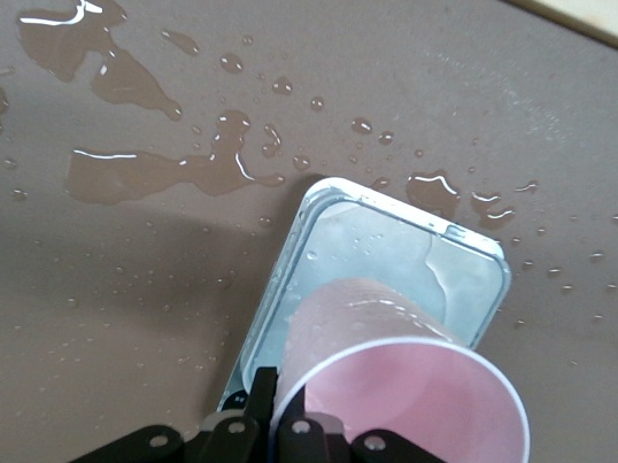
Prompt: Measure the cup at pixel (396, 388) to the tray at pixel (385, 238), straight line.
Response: About 3.8 inches

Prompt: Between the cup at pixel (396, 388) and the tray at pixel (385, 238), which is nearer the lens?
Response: The cup

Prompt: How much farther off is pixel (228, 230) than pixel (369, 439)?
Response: About 7.1 inches

